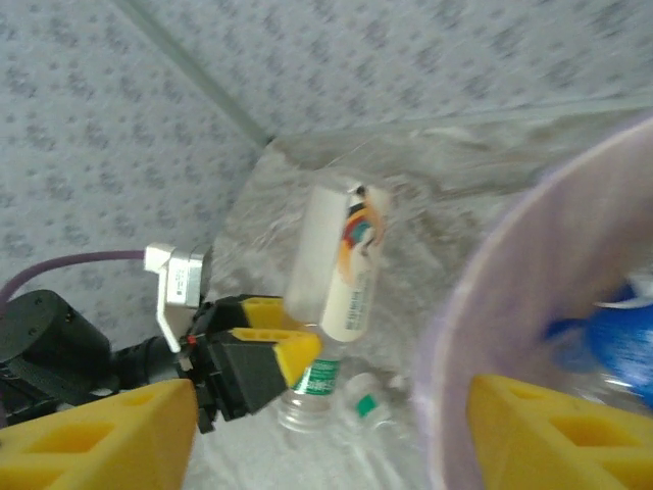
Is the point at (568, 146) more in the foreground than the point at (348, 296)? (yes/no)
No
Estimate the distance that separates the point at (222, 227) and the blue cap seen at (617, 337). In cm, please. Digits only.
81.1
What's the front-to-back distance from the blue cap seen at (617, 337) to the point at (437, 259), relative to the camera in cm? Digits only.
38.6
How far is the point at (222, 227) from where the picture was taken in cm? Digits only.
88.3
Out of the point at (263, 280) and the point at (515, 272), which one is the farther away?
point at (263, 280)
Report the point-to-point distance between the point at (263, 280) and the point at (568, 146). In cm, please. Digits only.
51.1
From where this photo was taken, how far away is the point at (154, 287) in cm? Digits only.
84.0
Quick check: how far is the point at (437, 259) from the point at (515, 272) in cm? Digits only.
35.3
